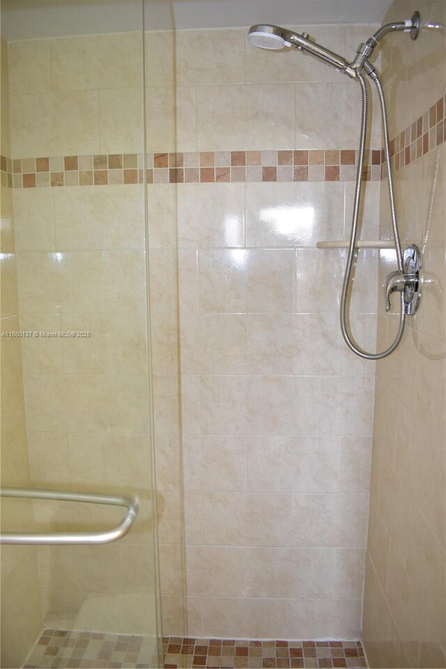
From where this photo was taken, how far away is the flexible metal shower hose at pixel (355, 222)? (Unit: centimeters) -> 204.3 centimeters
